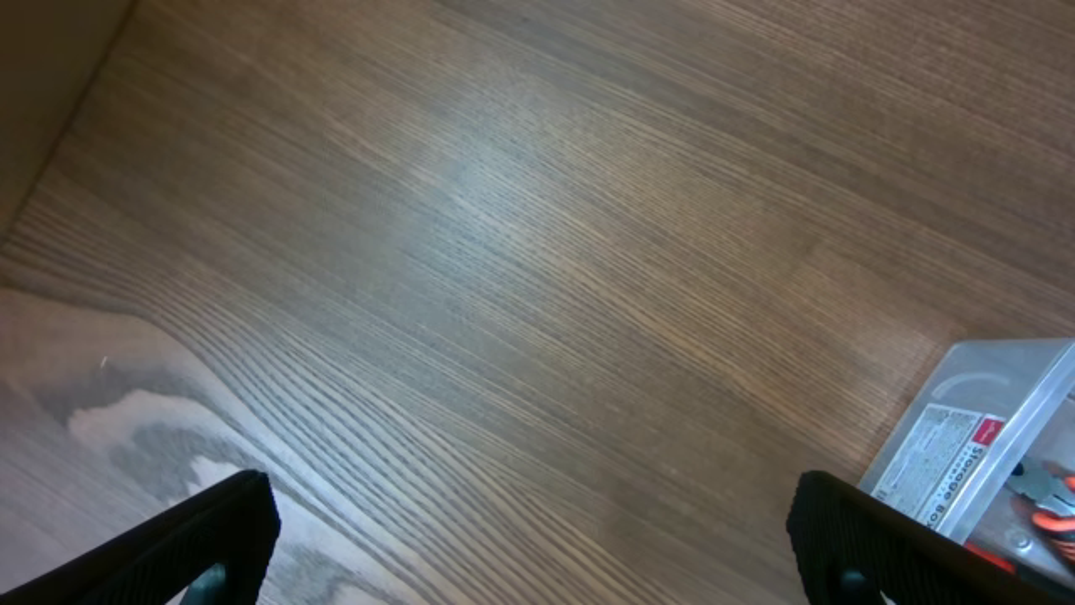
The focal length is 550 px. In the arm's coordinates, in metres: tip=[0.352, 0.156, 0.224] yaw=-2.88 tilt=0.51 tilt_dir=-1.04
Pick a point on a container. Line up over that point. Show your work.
Container: pixel (991, 412)
Where the gripper would land: (592, 373)
Gap right in the picture ≈ 0.172 m
Gap up in the picture ≈ -0.006 m
Picture right, in the arm's axes = (cos(yaw), sin(yaw)) = (cos(-2.88), sin(-2.88)) = (-0.966, -0.259)
Picture up, in the arm's axes = (-sin(yaw), cos(yaw)) = (0.259, -0.966)
Move = gap right × picture right + gap up × picture up = 0.172 × (-0.966, -0.259) + (-0.006) × (0.259, -0.966) = (-0.168, -0.039) m
Goal = tip + move = (0.352, 0.156) + (-0.168, -0.039) = (0.184, 0.117) m
Length of the move = √((-0.168)² + (-0.039)²) = 0.172 m
Lined up to begin with (within 0.02 m)? 0.172 ≥ 0.02, so no
